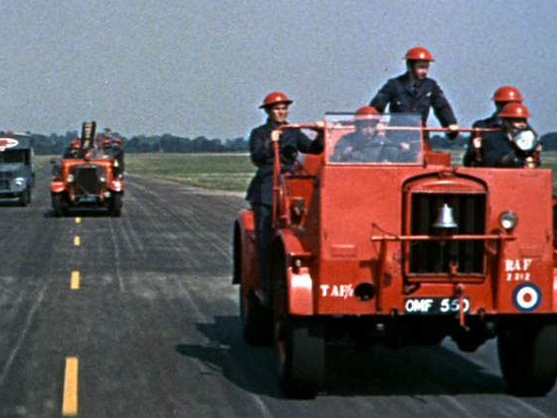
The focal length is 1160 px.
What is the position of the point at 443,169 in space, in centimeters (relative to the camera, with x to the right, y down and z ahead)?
(123, -30, 870)

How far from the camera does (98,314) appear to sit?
552 inches

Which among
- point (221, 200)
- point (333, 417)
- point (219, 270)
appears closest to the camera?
point (333, 417)

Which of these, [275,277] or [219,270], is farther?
[219,270]

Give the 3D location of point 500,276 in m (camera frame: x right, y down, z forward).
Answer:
(1.66, 0.50, 8.69)

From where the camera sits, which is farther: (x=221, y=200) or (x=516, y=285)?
(x=221, y=200)

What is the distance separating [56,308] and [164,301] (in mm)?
1520

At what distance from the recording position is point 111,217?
3572 centimetres

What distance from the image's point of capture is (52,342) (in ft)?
39.0

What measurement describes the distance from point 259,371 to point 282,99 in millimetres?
2546

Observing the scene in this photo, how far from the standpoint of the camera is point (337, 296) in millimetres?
8578

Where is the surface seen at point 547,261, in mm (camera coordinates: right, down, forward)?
(2022, 396, 8743)

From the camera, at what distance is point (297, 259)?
28.5 ft

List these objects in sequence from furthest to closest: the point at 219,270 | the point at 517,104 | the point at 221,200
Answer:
the point at 221,200
the point at 219,270
the point at 517,104

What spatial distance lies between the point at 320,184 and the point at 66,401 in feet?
8.47

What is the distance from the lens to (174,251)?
2328 centimetres

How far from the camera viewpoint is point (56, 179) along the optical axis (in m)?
35.6

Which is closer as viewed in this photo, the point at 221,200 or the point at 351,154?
the point at 351,154

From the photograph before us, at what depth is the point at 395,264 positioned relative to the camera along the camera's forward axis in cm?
860

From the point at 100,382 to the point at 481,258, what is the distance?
3391mm

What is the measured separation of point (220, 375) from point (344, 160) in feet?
7.59

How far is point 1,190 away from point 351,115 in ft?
114

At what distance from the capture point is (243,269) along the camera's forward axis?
458 inches
